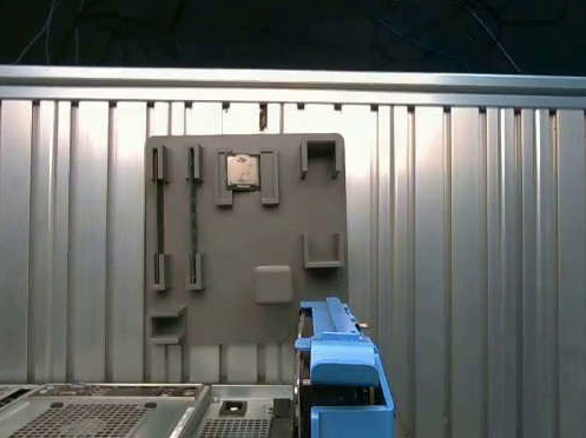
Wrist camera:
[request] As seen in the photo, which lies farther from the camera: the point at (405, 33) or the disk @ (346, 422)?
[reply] The point at (405, 33)
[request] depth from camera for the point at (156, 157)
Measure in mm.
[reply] 477mm
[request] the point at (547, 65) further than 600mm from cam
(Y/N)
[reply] Y
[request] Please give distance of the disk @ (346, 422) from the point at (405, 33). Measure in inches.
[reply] 56.7in
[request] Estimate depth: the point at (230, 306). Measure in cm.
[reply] 48.2cm
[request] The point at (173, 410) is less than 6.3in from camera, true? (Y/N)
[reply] N
